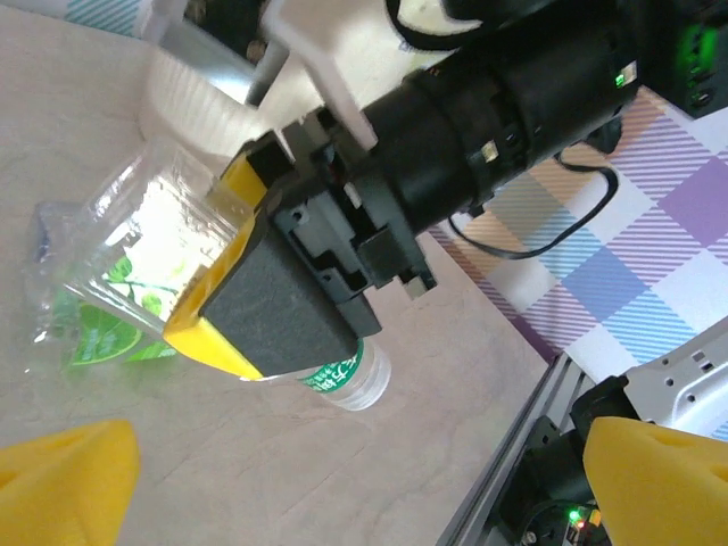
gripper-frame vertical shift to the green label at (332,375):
7 cm down
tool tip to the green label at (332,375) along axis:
10 cm
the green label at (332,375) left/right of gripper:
left
